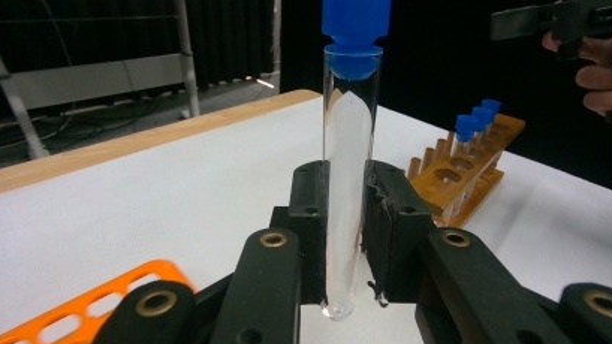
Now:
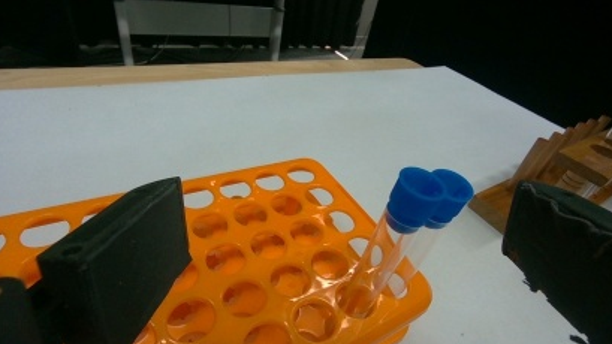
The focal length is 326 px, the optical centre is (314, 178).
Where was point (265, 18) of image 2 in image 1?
[175, 65]
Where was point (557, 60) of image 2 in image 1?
[445, 59]
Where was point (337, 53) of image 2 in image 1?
[259, 81]
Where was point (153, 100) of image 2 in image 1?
[6, 214]
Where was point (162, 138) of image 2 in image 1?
[12, 260]
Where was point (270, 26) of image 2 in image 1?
[181, 71]
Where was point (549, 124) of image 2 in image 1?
[436, 130]
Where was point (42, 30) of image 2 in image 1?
out of view
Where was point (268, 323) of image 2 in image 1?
out of view
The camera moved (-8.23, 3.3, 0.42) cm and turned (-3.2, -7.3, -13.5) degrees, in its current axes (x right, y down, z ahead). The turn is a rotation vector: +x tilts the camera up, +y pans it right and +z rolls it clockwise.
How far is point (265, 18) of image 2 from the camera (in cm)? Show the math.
Match in image 1: (175, 65)
Lens distortion: small
Without the rotation = (175, 65) rotated by (3.2, 7.3, 13.5) degrees = (250, 25)
Shift in x = 250 - 265 = -15 px
Pixels from centre = 250 - 314 = -64 px
Depth = (focal length * move right - pixels from centre * move ahead) / shift = (326 * (-8.23) - (-64) * 0.42) / (-15) = (-2682.98 - (-26.88)) / (-15) = -2656.1 / (-15) = 177.1 cm
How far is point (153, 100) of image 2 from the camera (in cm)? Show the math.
Match in image 1: (6, 214)
Lens distortion: small
Without the rotation = (6, 214) rotated by (3.2, 7.3, 13.5) degrees = (78, 132)
Shift in x = 78 - 153 = -75 px
Pixels from centre = 78 - 314 = -236 px
Depth = (focal length * move right - pixels from centre * move ahead) / shift = (326 * (-8.23) - (-236) * 0.42) / (-75) = (-2682.98 - (-99.12)) / (-75) = -2583.86 / (-75) = 34.5 cm
